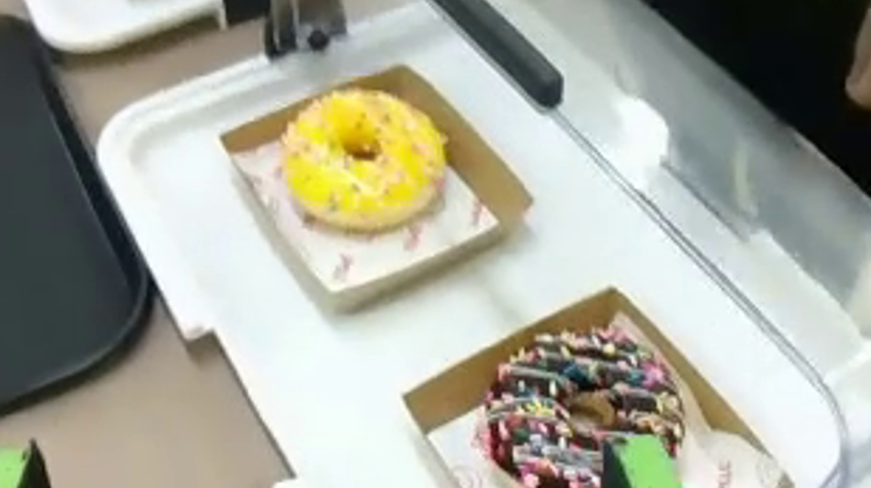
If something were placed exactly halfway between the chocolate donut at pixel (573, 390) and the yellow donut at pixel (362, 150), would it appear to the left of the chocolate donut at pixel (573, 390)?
Yes
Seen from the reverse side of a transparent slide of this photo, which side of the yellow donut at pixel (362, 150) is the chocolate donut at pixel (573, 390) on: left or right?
Left
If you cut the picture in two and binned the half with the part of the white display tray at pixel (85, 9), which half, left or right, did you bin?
Left
